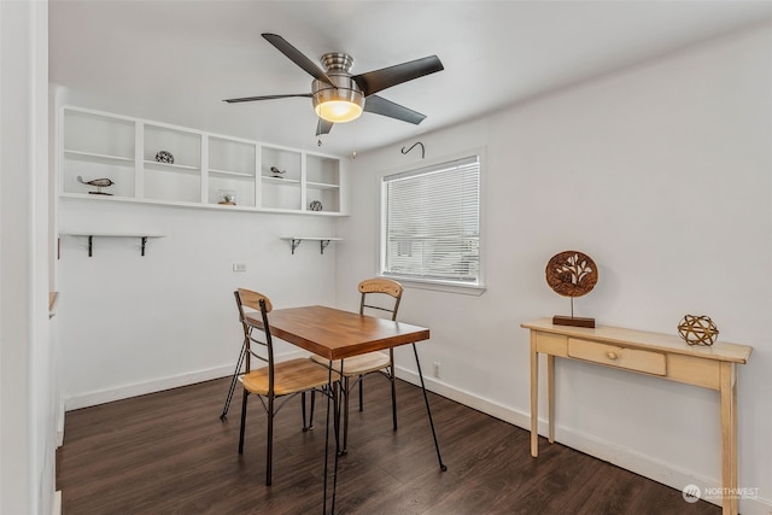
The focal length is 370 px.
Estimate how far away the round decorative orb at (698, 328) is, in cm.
189.5
